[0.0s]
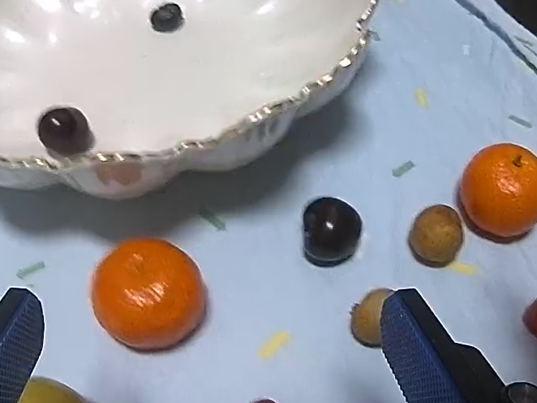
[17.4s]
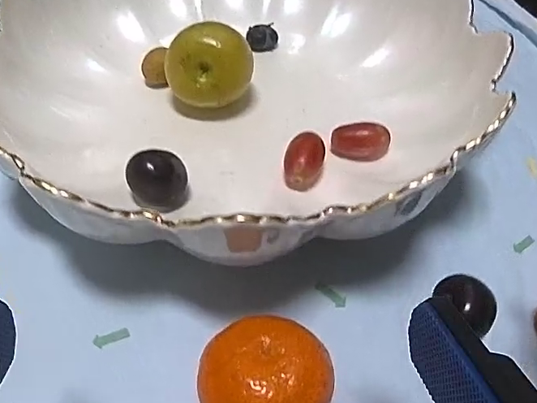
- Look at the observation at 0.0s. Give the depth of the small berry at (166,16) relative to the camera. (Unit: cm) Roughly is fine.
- 32 cm
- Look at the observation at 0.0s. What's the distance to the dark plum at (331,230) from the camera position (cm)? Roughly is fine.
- 20 cm
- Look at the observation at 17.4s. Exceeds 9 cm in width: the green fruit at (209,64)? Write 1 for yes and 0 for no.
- 0
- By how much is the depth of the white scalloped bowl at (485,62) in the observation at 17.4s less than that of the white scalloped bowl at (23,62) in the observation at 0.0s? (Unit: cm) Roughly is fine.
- 9 cm
